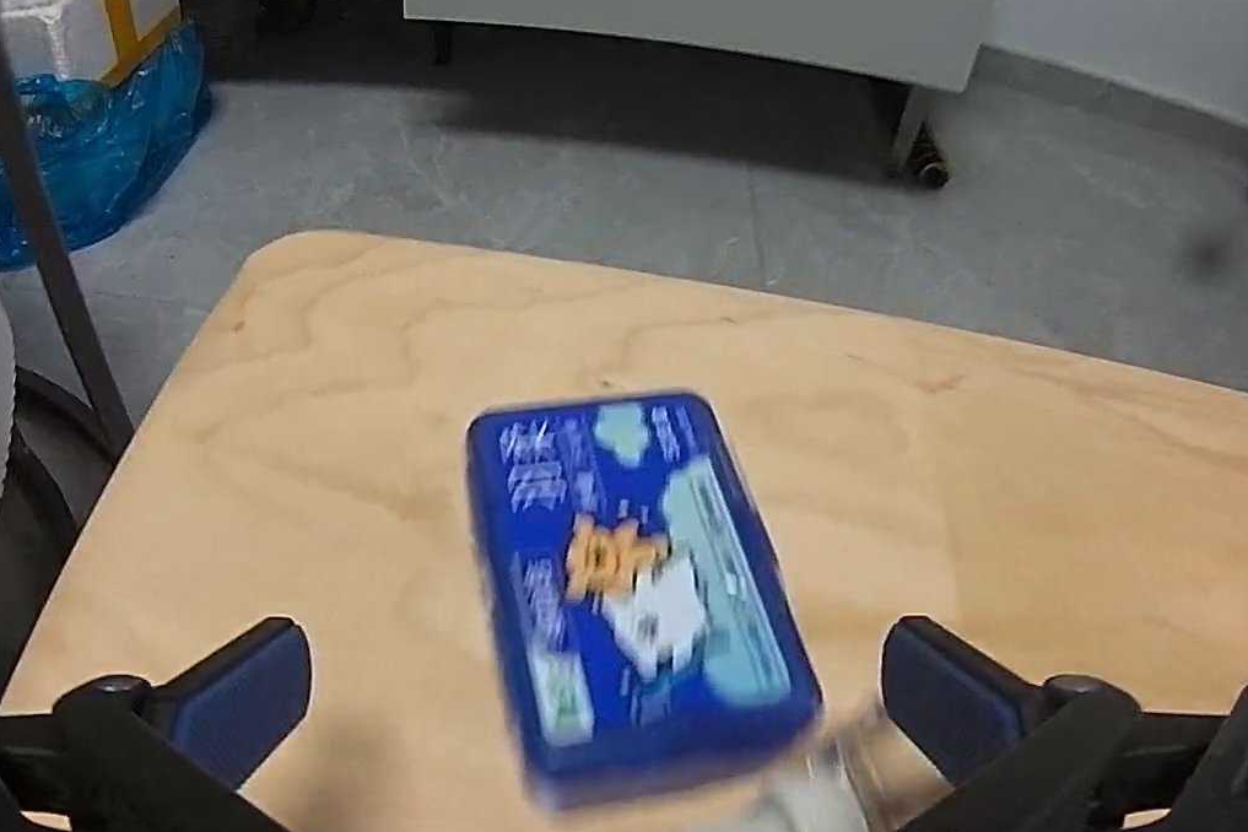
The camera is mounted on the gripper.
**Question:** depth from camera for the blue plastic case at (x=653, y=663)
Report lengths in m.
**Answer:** 0.170 m

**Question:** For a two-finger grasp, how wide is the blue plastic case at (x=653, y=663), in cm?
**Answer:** 5.9 cm

